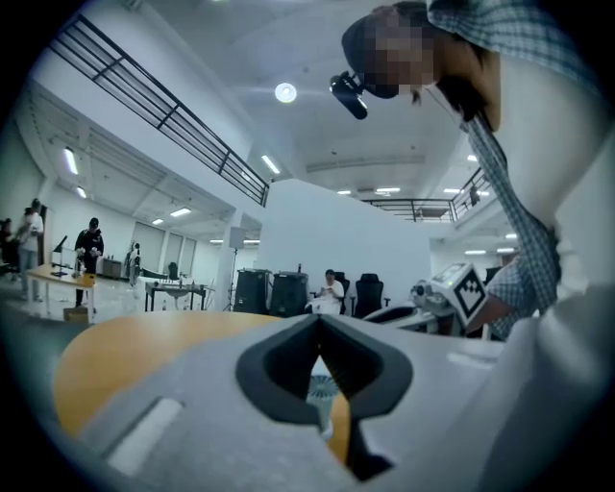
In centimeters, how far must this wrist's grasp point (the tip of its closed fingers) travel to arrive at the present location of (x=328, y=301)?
215.2

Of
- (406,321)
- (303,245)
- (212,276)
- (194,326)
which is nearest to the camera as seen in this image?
(406,321)

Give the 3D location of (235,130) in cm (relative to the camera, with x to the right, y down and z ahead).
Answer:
(-172.0, -264.2, 259.4)

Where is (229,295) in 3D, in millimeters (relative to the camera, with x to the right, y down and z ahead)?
(-1379, 856, 2190)

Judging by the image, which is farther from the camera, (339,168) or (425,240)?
(339,168)

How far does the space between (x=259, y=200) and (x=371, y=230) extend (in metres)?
2.87

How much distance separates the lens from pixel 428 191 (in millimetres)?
4671

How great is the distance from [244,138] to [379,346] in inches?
165.97

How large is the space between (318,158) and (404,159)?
10.009 feet

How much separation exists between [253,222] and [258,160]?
2432 mm

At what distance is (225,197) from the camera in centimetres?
241.2

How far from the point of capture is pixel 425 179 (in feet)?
14.69

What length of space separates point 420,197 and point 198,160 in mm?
7599

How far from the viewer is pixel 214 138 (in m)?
2.13

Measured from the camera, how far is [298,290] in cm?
212.8

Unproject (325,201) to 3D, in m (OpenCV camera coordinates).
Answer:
(0.306, -0.927, 2.987)

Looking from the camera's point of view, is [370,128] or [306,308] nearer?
[306,308]

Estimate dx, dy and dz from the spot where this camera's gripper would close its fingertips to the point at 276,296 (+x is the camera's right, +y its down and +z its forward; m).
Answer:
(-0.540, 0.742, 2.019)

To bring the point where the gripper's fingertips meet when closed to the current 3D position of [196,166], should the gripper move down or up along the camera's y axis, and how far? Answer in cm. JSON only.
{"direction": "up", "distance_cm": 130.1}

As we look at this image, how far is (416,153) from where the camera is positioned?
3.71 m

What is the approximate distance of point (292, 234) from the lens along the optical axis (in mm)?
3005

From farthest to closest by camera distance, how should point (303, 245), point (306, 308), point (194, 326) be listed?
point (303, 245) → point (306, 308) → point (194, 326)

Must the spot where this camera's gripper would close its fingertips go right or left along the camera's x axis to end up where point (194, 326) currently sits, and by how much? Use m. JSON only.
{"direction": "left", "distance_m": 0.509}

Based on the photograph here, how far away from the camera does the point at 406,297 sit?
2107 millimetres

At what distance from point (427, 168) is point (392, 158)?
4.712 ft

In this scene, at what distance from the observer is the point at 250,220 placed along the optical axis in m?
3.32
